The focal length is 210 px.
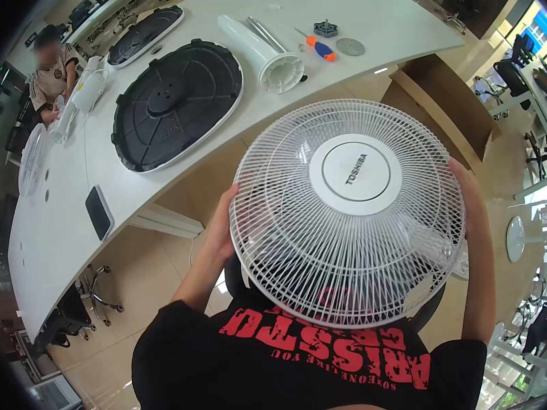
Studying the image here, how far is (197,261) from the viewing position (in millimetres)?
350

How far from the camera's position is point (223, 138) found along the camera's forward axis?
0.426 metres

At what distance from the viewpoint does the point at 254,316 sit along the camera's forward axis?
0.254 metres

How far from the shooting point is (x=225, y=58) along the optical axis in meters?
0.430

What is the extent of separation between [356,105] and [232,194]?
0.925 feet

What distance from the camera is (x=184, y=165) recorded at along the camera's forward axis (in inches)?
16.55

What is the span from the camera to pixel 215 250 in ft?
1.159

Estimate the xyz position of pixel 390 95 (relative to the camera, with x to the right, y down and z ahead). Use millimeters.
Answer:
(594, -571, 852)

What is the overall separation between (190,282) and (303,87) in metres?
0.471

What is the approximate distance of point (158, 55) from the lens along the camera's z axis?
49.0 cm

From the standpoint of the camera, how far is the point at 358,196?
260mm

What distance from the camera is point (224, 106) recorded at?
1.324 ft

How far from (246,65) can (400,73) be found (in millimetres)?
712

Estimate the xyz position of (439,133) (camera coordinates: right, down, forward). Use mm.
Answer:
(763, -336, 704)

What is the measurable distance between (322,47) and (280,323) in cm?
59.0

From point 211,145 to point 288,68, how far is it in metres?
0.237

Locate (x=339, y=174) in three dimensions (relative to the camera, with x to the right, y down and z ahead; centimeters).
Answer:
(9.0, -4.2, 27.8)
